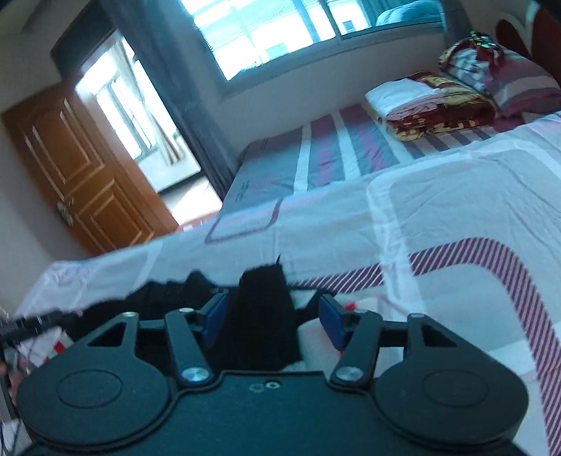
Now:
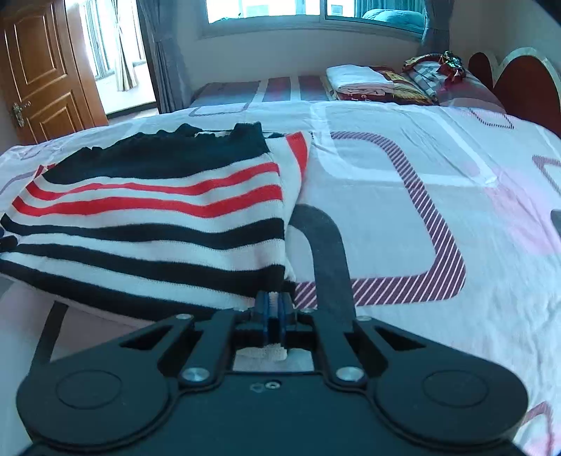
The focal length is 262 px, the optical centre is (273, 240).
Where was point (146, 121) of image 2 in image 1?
[161, 251]
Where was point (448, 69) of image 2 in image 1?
[486, 53]
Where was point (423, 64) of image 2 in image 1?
[457, 55]
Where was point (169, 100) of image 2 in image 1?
[214, 169]
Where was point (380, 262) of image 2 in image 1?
out of view
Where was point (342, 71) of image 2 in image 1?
[382, 92]
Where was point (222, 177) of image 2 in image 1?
hidden
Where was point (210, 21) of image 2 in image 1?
[228, 78]
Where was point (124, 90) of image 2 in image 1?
[173, 164]
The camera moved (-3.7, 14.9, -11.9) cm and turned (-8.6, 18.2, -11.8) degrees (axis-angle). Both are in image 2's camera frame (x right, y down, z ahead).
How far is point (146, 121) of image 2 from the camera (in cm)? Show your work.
Same point in image 1: (161, 251)
Lens distortion: too large to triangulate
Depth ≈ 43.8 cm
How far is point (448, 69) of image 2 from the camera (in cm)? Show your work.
Same point in image 1: (486, 53)
Lens distortion: too large to triangulate
Depth ≈ 97.6 cm
